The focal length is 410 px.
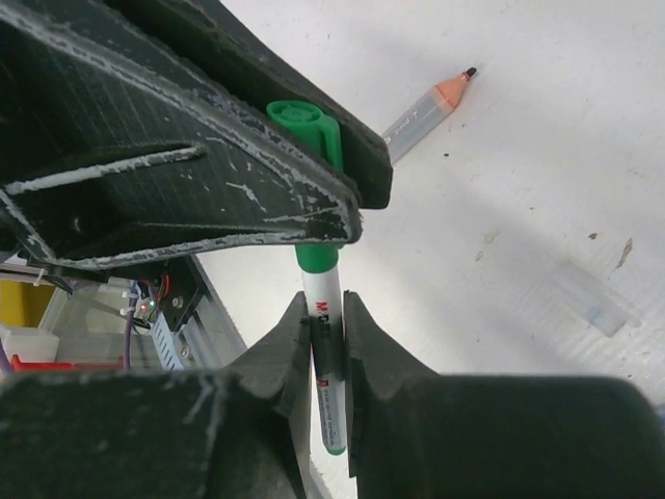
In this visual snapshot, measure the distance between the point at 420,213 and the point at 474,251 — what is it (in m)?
0.05

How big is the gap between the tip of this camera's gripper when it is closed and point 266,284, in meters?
0.23

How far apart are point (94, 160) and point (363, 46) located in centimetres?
31.8

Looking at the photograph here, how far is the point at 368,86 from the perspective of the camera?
1.108 feet

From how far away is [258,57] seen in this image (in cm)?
9.0

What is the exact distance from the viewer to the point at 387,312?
0.914ft

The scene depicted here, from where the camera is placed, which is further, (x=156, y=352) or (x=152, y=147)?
(x=156, y=352)

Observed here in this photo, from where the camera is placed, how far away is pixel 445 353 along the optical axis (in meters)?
0.24

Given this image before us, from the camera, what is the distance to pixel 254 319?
0.37 metres

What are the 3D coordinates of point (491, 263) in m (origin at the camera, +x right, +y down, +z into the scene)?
(0.093, 0.007, 0.238)

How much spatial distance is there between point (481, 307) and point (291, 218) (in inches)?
7.20

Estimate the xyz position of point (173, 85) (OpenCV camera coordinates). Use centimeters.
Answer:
(-3.0, -3.1, 7.5)

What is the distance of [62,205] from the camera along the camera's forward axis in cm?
10.1

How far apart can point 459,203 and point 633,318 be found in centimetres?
11.3

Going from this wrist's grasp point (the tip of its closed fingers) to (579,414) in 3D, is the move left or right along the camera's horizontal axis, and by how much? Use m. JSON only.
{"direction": "right", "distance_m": 0.021}

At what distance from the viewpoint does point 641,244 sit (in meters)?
0.19

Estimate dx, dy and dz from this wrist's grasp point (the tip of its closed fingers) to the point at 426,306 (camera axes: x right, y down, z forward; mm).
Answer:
(61, 17, 110)

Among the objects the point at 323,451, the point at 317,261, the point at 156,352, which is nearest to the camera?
the point at 317,261

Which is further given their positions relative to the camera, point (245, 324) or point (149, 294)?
point (149, 294)

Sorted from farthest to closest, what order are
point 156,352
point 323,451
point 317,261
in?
point 156,352, point 323,451, point 317,261

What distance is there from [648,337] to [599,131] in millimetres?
108

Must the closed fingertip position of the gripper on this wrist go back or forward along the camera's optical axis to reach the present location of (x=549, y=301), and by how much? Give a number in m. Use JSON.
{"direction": "forward", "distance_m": 0.064}

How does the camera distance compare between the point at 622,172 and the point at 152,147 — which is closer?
the point at 152,147

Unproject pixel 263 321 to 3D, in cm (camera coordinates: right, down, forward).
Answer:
(-6.3, 6.2, 36.1)

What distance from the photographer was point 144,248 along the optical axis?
9.9cm

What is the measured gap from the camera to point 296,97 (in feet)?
0.30

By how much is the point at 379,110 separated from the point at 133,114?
0.878ft
